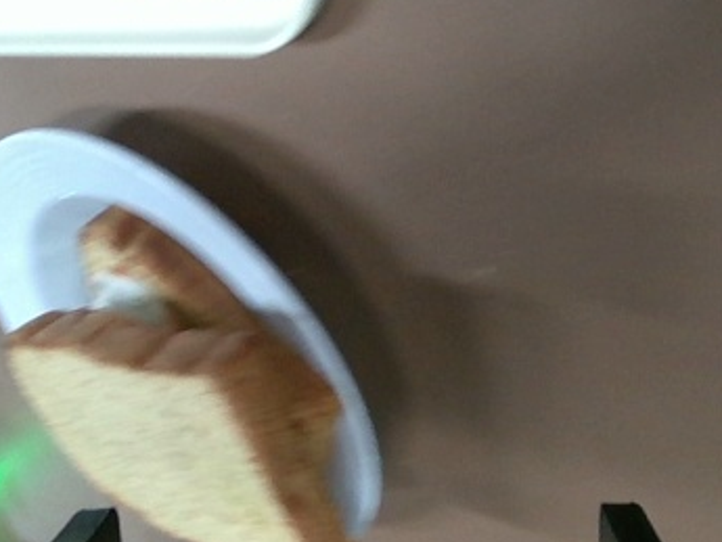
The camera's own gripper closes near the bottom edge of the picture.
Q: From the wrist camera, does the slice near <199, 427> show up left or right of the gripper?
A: left
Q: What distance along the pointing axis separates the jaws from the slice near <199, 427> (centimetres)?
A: 10.3
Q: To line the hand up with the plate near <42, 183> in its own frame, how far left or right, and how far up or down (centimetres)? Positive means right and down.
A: -13.9, -5.7
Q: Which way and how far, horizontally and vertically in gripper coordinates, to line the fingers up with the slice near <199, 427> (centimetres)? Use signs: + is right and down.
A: -6.0, 2.0
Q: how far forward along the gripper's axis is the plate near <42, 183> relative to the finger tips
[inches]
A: 6.7
